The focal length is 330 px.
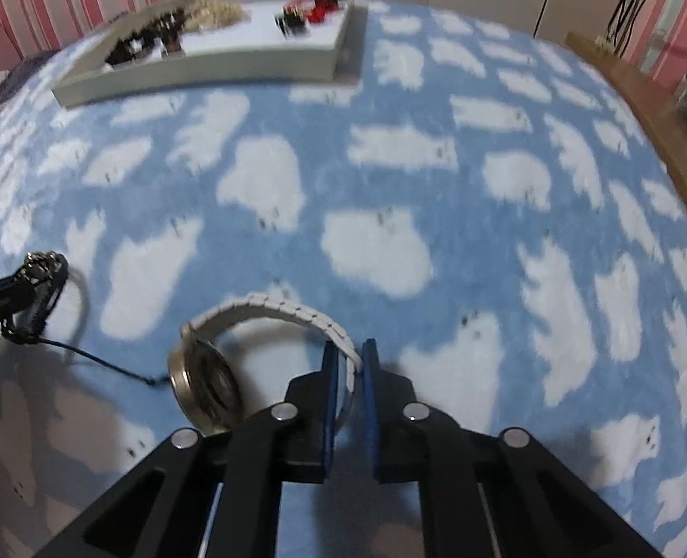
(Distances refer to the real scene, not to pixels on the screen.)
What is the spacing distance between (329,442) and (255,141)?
0.634ft

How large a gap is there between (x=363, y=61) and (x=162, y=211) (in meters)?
0.221

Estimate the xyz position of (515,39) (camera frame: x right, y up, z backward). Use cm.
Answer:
(23.5, 32.3, -30.7)

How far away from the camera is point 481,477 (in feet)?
0.206

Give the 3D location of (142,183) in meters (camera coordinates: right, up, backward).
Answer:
(-0.138, 0.064, -0.185)

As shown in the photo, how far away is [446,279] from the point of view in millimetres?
162

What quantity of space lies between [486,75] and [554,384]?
0.280 meters

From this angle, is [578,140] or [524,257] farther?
[578,140]

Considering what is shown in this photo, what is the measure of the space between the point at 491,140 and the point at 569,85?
8.17 inches

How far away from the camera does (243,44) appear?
10.47 inches

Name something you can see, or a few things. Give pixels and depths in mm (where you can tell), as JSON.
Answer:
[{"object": "bracelet", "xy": [43, 282]}, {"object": "tray", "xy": [199, 70], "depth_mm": 217}, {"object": "wristwatch", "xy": [273, 313], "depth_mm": 128}]

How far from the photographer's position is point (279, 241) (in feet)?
0.553

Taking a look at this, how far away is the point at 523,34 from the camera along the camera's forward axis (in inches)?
12.74

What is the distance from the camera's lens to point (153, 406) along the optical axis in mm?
129

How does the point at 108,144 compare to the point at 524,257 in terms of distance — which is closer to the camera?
the point at 524,257

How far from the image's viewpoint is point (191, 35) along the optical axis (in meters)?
0.286

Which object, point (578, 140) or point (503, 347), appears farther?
point (578, 140)

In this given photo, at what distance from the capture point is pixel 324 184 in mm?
185
